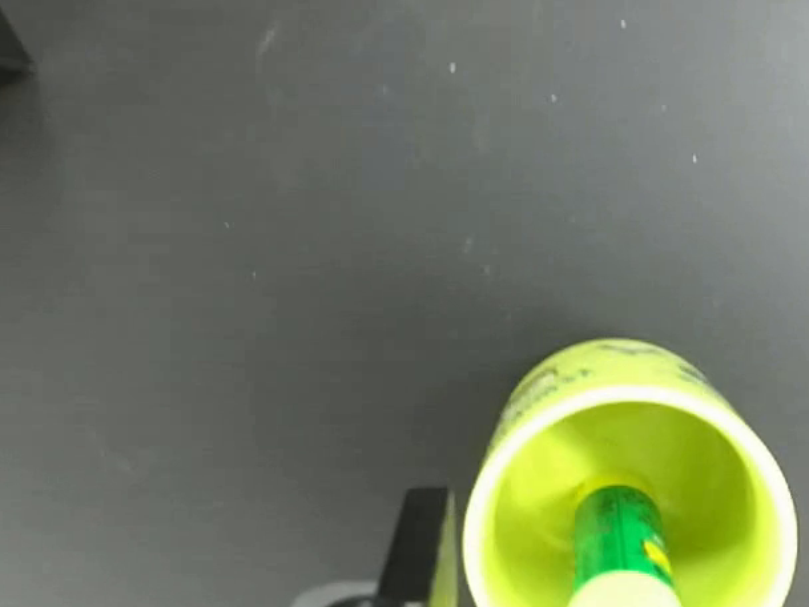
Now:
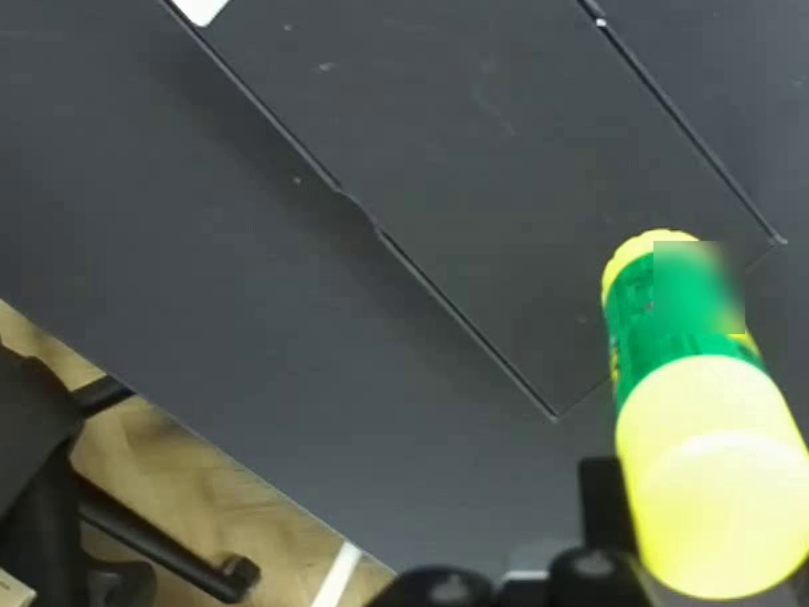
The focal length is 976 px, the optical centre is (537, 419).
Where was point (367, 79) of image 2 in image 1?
out of view
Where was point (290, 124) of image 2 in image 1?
out of view
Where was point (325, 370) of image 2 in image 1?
out of view
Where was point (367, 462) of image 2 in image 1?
out of view
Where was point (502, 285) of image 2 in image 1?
out of view
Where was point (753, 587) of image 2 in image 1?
moved
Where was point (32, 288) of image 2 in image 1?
out of view
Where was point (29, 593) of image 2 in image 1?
out of view
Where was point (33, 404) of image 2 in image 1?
out of view
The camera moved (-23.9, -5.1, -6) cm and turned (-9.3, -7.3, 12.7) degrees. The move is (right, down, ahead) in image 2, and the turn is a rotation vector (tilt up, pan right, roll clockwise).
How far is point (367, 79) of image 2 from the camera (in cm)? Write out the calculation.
Same point in image 1: out of view, so can't triangulate
Depth ≈ 30.7 cm
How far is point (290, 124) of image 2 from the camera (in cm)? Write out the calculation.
Same point in image 1: out of view, so can't triangulate
Depth ≈ 31.5 cm
